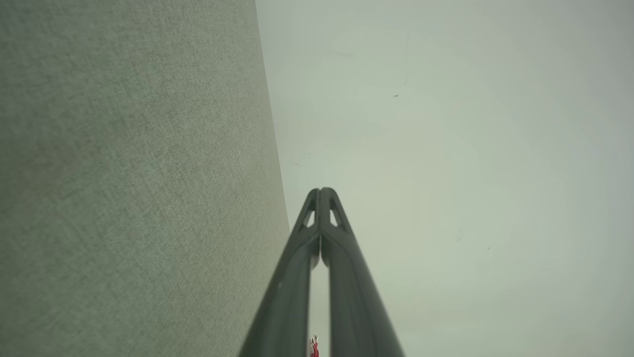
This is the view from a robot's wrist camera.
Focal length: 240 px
Query: Quick one: depth of the spot at pixel (64, 234), in inches? A rough figure will do.
Result: 5 in
Query: i need the depth for the spot at pixel (52, 222)
Report lengths in inches. A rough figure will do.
Result: 4 in
